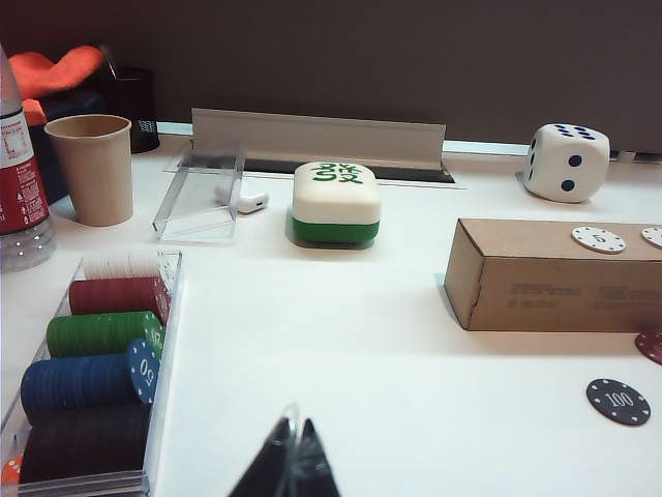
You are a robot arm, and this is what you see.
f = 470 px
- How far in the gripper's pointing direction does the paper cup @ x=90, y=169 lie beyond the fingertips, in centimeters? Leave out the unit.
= 35.0
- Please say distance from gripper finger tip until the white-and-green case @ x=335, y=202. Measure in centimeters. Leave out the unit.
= 35.0
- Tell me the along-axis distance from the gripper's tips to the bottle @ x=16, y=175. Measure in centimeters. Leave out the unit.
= 27.5
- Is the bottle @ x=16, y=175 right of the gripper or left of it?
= left
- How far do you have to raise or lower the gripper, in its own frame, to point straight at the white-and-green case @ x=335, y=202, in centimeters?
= 9.3 down
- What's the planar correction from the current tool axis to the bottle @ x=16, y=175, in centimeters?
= 24.1 left and 4.5 down
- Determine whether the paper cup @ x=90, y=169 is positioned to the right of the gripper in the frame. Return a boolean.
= False
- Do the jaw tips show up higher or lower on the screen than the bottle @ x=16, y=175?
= Lower
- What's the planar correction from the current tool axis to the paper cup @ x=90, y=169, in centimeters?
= 22.4 left and 6.7 down
